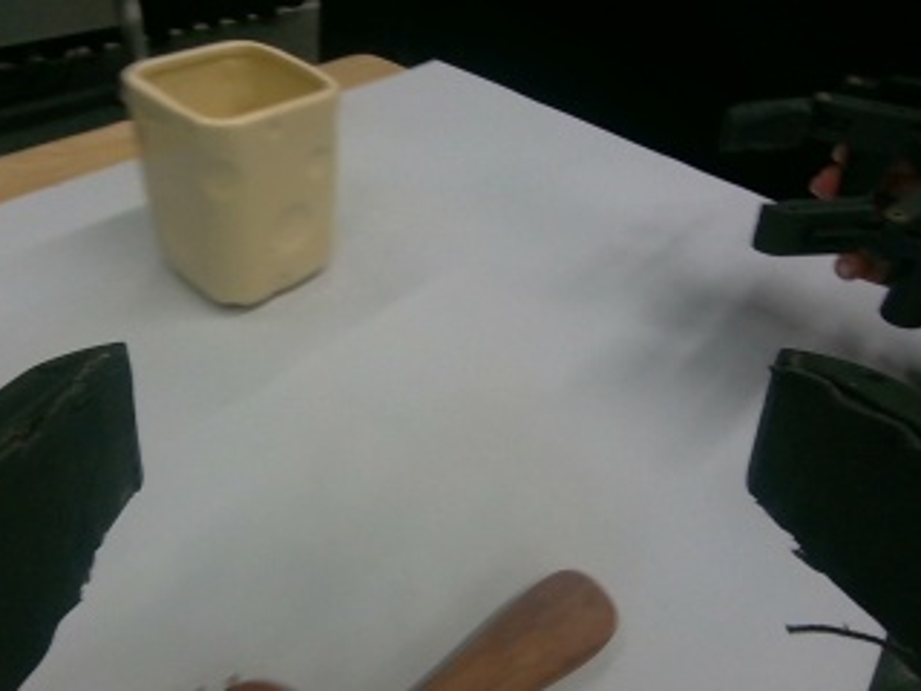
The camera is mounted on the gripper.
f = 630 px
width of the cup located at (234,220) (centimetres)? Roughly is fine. I'd estimate 10 centimeters.
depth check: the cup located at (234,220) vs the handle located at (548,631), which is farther The cup, by depth.
